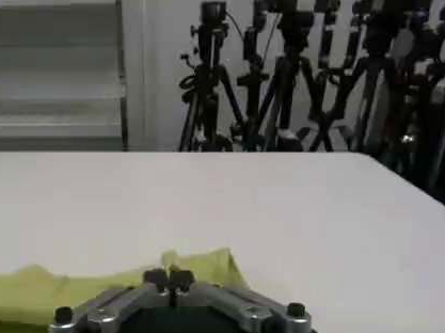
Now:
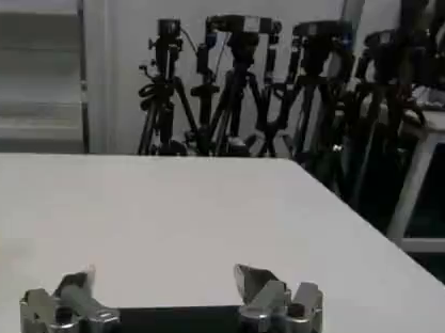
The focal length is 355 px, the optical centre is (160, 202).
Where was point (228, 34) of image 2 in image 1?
[279, 16]
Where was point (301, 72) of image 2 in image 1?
[362, 53]
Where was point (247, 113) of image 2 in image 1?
[299, 103]
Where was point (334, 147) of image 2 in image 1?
[404, 138]
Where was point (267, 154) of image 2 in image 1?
[321, 147]
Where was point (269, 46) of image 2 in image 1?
[325, 26]
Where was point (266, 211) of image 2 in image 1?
[340, 218]
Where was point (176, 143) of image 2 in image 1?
[221, 138]
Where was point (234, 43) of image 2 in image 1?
[285, 25]
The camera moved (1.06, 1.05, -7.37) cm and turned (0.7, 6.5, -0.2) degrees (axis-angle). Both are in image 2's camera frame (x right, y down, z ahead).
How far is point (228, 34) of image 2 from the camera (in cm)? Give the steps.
Match in image 1: (279, 16)
Lens distortion: small
Corrected for the turn = (279, 16) rotated by (-0.7, -6.5, 0.2) degrees = (236, 27)
Shift in x = 236 - 228 = 8 px, too small to triangulate
Estimated depth: about 123.3 cm
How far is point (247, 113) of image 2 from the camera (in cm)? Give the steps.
Match in image 1: (299, 103)
Lens distortion: small
Corrected for the turn = (299, 103) rotated by (-0.7, -6.5, 0.2) degrees = (254, 112)
Shift in x = 254 - 247 = 7 px, too small to triangulate
Estimated depth: about 140.4 cm
